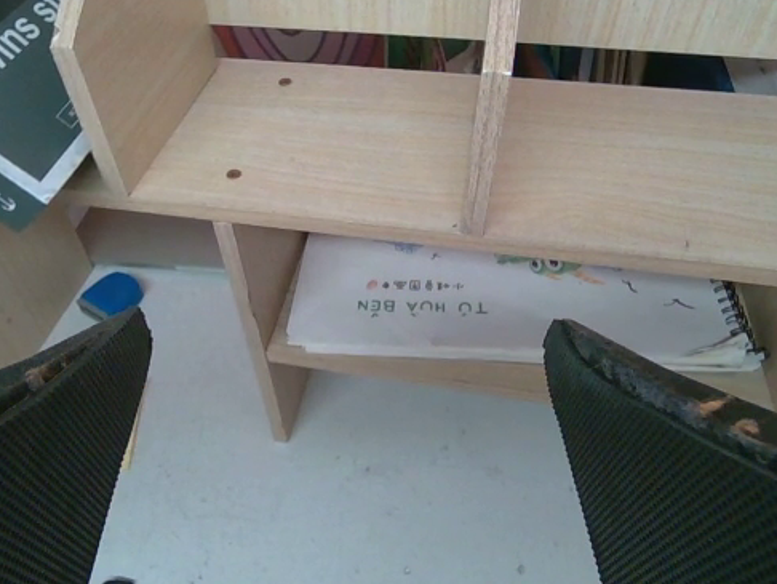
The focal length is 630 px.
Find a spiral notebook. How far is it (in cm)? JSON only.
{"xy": [392, 300], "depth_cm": 42.1}
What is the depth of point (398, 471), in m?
0.481
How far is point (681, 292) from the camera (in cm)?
40.5
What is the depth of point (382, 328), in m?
0.408
